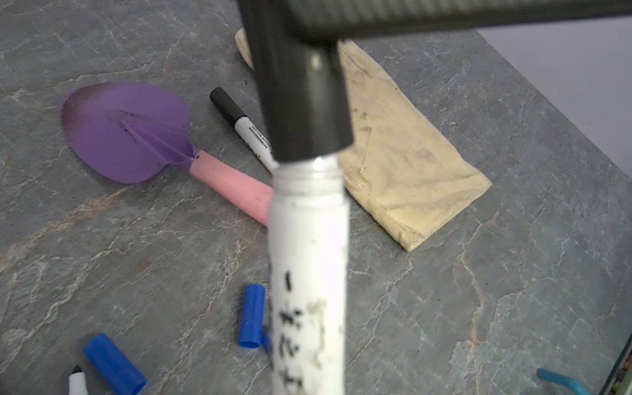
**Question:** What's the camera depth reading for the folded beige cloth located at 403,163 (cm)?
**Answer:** 35.0

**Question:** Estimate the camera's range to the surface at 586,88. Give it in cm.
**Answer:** 51.8

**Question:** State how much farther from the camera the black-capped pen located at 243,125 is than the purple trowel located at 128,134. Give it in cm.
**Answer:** 5.4

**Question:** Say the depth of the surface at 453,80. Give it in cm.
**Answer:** 46.5

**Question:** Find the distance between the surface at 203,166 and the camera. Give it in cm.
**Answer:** 24.9

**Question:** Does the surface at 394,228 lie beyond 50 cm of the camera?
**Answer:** No.

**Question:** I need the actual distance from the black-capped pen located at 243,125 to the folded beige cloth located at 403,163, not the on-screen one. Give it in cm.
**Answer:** 14.4

